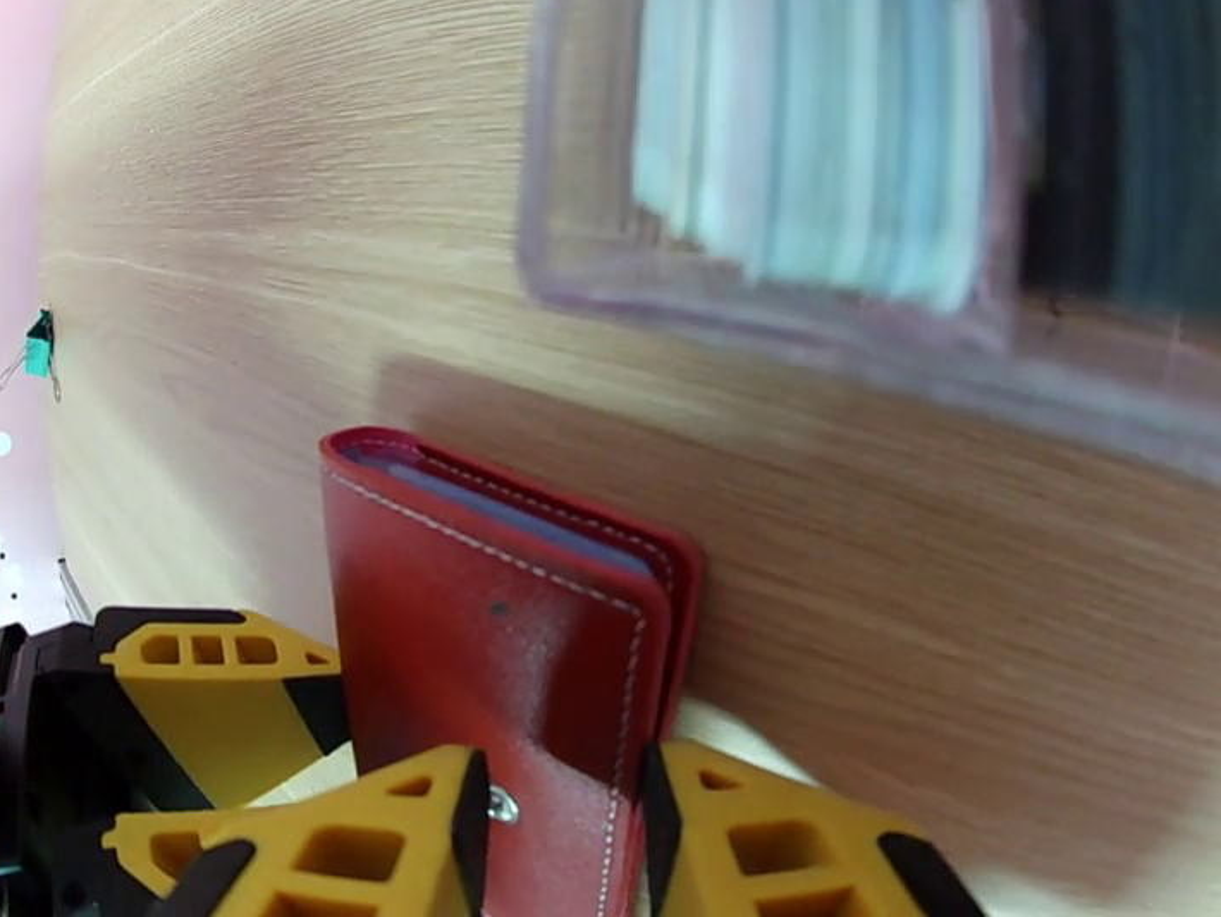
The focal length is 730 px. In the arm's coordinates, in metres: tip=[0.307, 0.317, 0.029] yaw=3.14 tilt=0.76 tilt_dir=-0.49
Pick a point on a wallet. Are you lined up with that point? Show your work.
Wallet: pixel (516, 620)
Where the gripper would land, going straight down: (591, 757)
Offset right in the image ~ -0.013 m
Offset up in the image ~ 0.019 m
Image right, in the arm's axes = (cos(yaw), sin(yaw)) = (cos(3.14), sin(3.14)) = (-1.000, 0.002)
Image up, in the arm's axes = (-sin(yaw), cos(yaw)) = (-0.002, -1.000)
Move = offset right * image right + offset up * image up = -0.013 * (-1.000, 0.002) + 0.019 * (-0.002, -1.000) = (0.013, -0.019) m
Goal = tip + move = (0.307, 0.317) + (0.013, -0.019) = (0.320, 0.298) m
Length of the move = sqrt(0.013**2 + (-0.019)**2) = 0.023 m
Lined up (within 0.02 m)? 0.023 >= 0.02, so no
